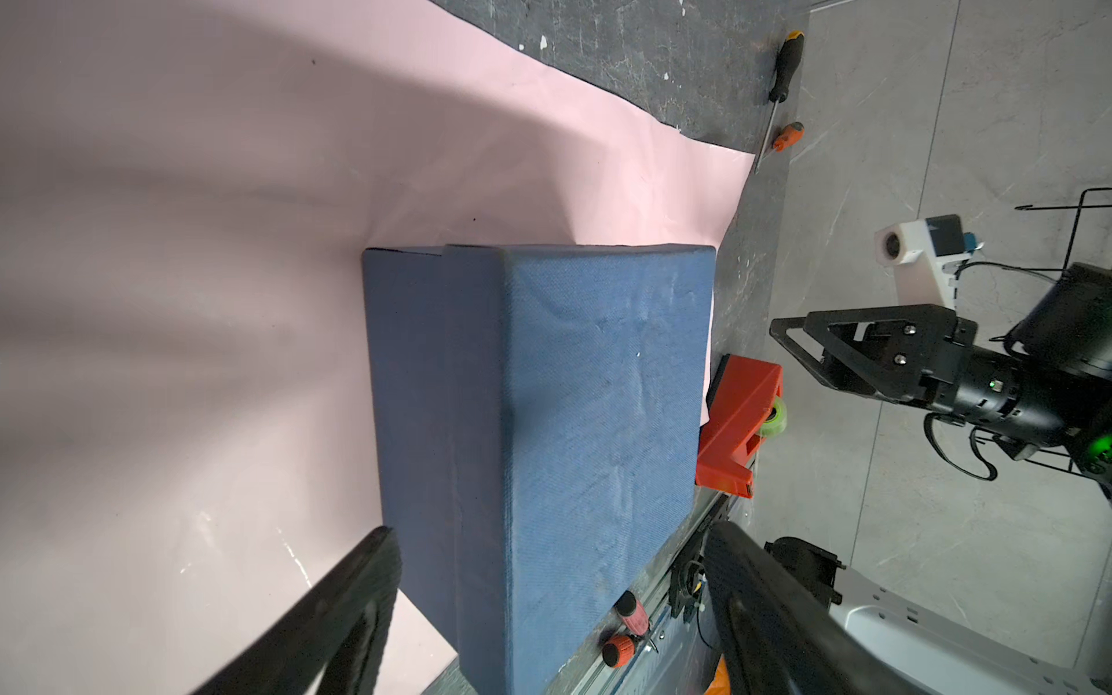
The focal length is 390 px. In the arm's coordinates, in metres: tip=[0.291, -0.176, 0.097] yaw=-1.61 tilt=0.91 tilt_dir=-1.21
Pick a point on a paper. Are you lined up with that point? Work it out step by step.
Paper: at (226, 143)
Spot straight below the gripper: (495, 520)
Gap right in the picture ≈ -0.037 m
Gap up in the picture ≈ 0.095 m
Picture right, in the arm's axes = (cos(yaw), sin(yaw)) = (cos(-1.61), sin(-1.61)) = (-0.039, -0.999)
Picture up, in the arm's axes = (-sin(yaw), cos(yaw)) = (0.999, -0.039)
Move = gap right × picture right + gap up × picture up = -0.037 × (-0.039, -0.999) + 0.095 × (0.999, -0.039) = (0.096, 0.033) m
New position = tip + move = (0.291, -0.176) + (0.096, 0.033) = (0.387, -0.143) m
Length of the move = √(0.096² + 0.033²) = 0.102 m
Lined up (within 0.02 m)? 0.102 ≥ 0.02, so no
